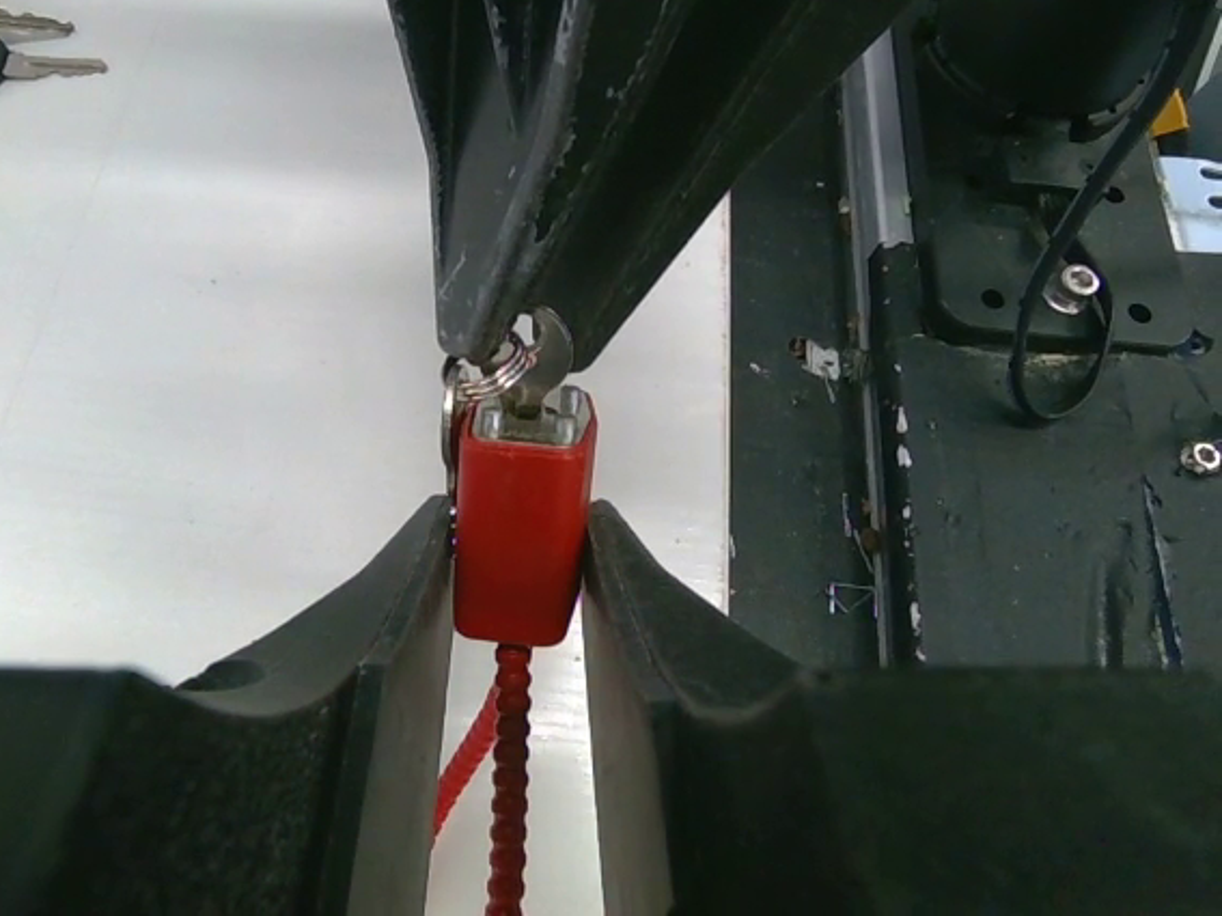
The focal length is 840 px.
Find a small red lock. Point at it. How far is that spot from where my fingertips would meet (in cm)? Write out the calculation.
Where the fingertips would meet: at (516, 516), depth ≈ 14.9 cm
Small red lock: at (524, 468), depth ≈ 11.1 cm
Ahead = object depth - fingertip depth = 11.1 - 14.9 = -3.8 cm
Right of the fingertips ≈ 0.2 cm
Down from the fingertips ≈ -1.1 cm
Total distance = sqrt(ahead^2 + right^2 + down^2) = sqrt((-3.8)^2 + 0.2^2 + (-1.1)^2) = 4.0 cm
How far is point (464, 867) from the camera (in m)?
0.177
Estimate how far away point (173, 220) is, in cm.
24.4
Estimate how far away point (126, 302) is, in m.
0.233
